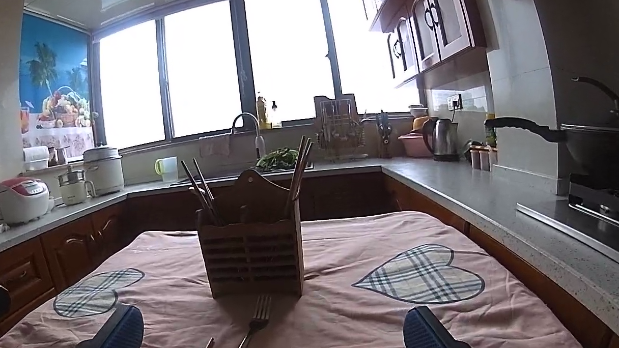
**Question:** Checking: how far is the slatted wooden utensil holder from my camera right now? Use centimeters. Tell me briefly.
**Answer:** The depth is 45.0 cm.

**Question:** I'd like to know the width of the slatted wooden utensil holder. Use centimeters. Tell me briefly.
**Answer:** I'd say 14.9 cm.

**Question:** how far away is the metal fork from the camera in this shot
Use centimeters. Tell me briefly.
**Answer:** I'd estimate 34.6 cm.

